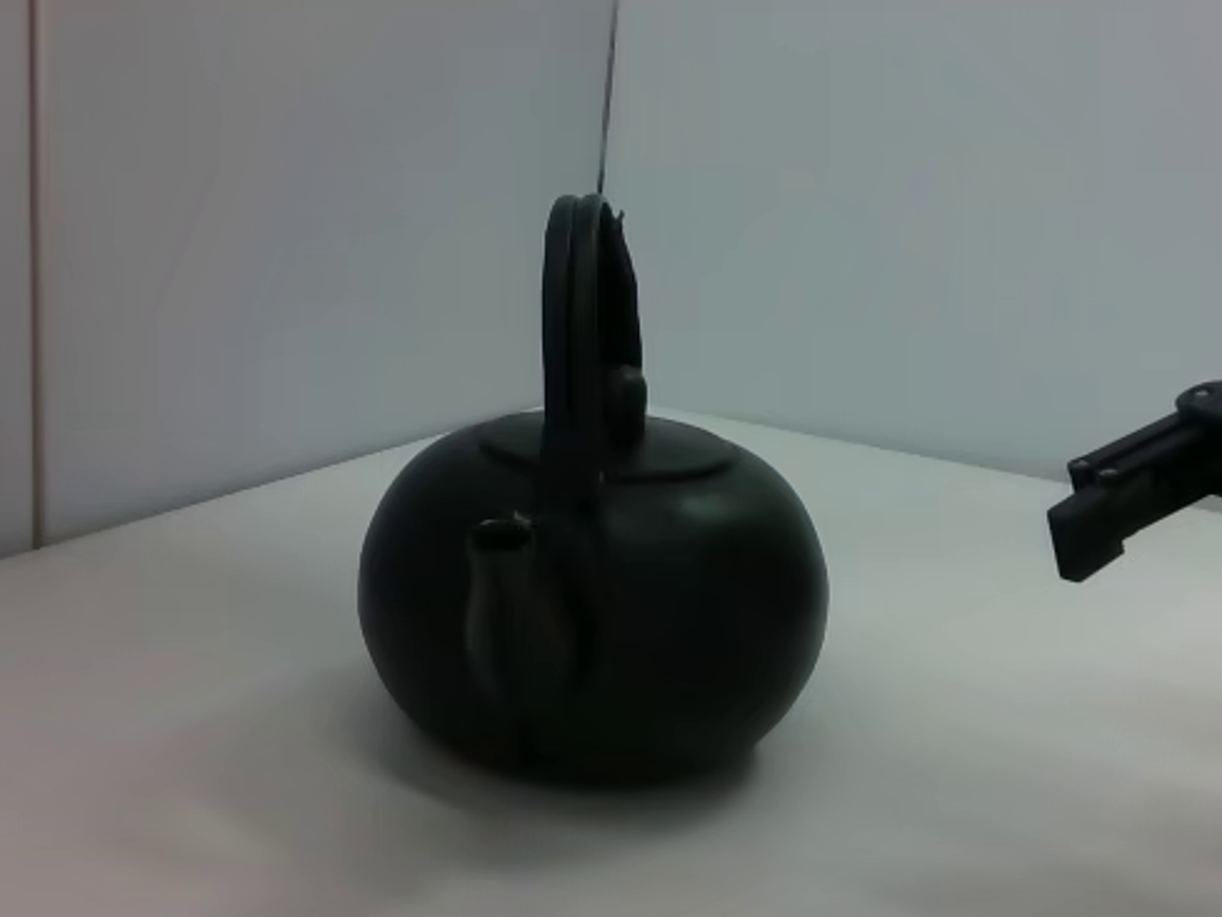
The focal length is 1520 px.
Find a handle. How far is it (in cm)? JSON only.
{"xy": [596, 381], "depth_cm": 38.6}
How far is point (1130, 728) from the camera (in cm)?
47.6
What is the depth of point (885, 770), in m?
0.434
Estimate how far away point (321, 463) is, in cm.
70.5
